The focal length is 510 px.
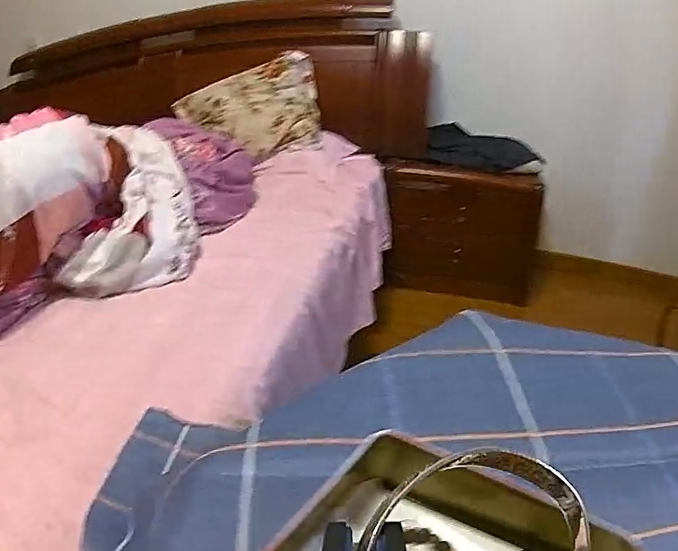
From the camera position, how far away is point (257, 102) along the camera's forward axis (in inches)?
63.03

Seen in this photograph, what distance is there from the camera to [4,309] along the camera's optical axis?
2.398 feet

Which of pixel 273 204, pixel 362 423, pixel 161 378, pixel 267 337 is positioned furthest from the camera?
pixel 273 204

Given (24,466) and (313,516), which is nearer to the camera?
(313,516)

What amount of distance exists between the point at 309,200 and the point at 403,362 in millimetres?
980

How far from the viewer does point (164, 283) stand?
2.813ft

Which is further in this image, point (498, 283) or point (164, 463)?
point (498, 283)

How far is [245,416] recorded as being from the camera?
0.58 m

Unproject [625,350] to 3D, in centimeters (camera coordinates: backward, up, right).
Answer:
(-39.4, -5.3, 25.2)

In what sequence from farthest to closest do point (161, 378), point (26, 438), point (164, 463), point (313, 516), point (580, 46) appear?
point (580, 46) → point (161, 378) → point (26, 438) → point (164, 463) → point (313, 516)

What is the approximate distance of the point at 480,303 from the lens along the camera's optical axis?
1.73 meters

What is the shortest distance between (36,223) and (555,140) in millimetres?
1808

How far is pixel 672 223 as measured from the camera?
1.86 m

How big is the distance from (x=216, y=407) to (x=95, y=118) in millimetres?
1785

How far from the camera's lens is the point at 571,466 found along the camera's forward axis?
0.912 feet

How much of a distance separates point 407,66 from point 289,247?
0.99 m

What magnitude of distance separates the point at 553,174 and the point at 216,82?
134.0 centimetres

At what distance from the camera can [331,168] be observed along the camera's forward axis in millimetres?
1536

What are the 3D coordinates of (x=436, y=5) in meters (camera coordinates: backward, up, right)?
(-1.732, 1.068, 0.348)

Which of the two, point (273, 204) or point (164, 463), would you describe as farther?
point (273, 204)

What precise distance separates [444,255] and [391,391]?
4.672ft

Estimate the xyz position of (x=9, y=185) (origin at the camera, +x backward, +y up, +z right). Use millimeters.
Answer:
(-693, 181, -527)

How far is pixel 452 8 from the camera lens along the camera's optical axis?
67.96 inches
